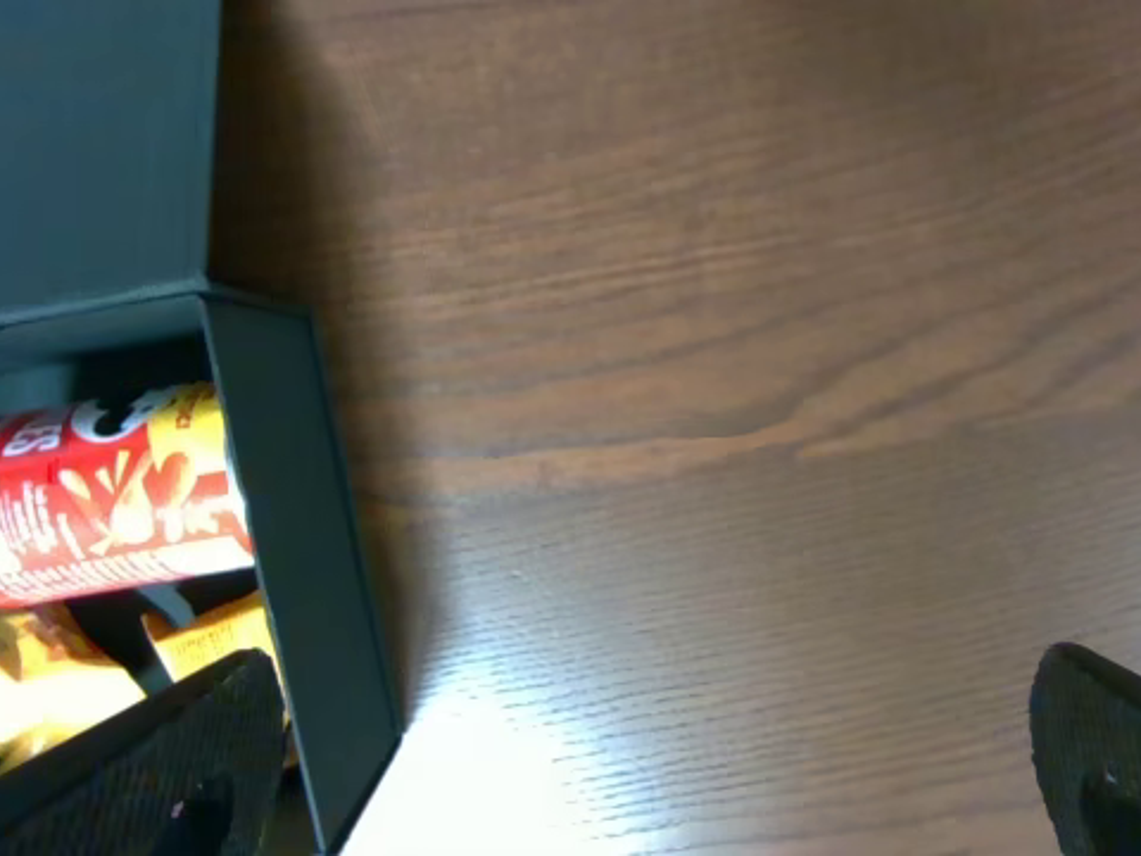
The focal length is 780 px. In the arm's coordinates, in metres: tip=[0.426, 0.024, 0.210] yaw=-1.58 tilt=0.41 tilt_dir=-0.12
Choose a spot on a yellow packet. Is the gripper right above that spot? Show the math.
Yellow packet: at (10, 666)
Going straight down, the gripper lands at: (621, 498)
Offset right in the image ~ -0.206 m
Offset up in the image ~ -0.052 m
Image right, in the arm's axes = (cos(yaw), sin(yaw)) = (cos(-1.58), sin(-1.58)) = (-0.009, -1.000)
Image up, in the arm's axes = (-sin(yaw), cos(yaw)) = (1.000, -0.009)
Move = offset right * image right + offset up * image up = -0.206 * (-0.009, -1.000) + (-0.052) * (1.000, -0.009) = (-0.050, 0.206) m
Goal = tip + move = (0.426, 0.024) + (-0.050, 0.206) = (0.376, 0.230) m
Length of the move = sqrt((-0.050)**2 + 0.206**2) = 0.212 m
Lined up (within 0.02 m)? 0.212 >= 0.02, so no
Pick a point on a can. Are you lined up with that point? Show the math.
Can: at (77, 498)
Going straight down, the gripper lands at: (621, 498)
Offset right in the image ~ -0.155 m
Offset up in the image ~ 0.010 m
Image right, in the arm's axes = (cos(yaw), sin(yaw)) = (cos(-1.58), sin(-1.58)) = (-0.009, -1.000)
Image up, in the arm's axes = (-sin(yaw), cos(yaw)) = (1.000, -0.009)
Move = offset right * image right + offset up * image up = -0.155 * (-0.009, -1.000) + 0.010 * (1.000, -0.009) = (0.011, 0.155) m
Goal = tip + move = (0.426, 0.024) + (0.011, 0.155) = (0.437, 0.179) m
Length of the move = sqrt(0.011**2 + 0.155**2) = 0.155 m
Lined up (within 0.02 m)? 0.155 >= 0.02, so no
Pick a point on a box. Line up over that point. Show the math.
Box: at (58, 300)
Going straight down, the gripper lands at: (621, 498)
Offset right in the image ~ -0.158 m
Offset up in the image ~ 0.065 m
Image right, in the arm's axes = (cos(yaw), sin(yaw)) = (cos(-1.58), sin(-1.58)) = (-0.009, -1.000)
Image up, in the arm's axes = (-sin(yaw), cos(yaw)) = (1.000, -0.009)
Move = offset right * image right + offset up * image up = -0.158 * (-0.009, -1.000) + 0.065 * (1.000, -0.009) = (0.066, 0.157) m
Goal = tip + move = (0.426, 0.024) + (0.066, 0.157) = (0.492, 0.181) m
Length of the move = sqrt(0.066**2 + 0.157**2) = 0.170 m
Lined up already (within 0.02 m)? 0.170 >= 0.02, so no
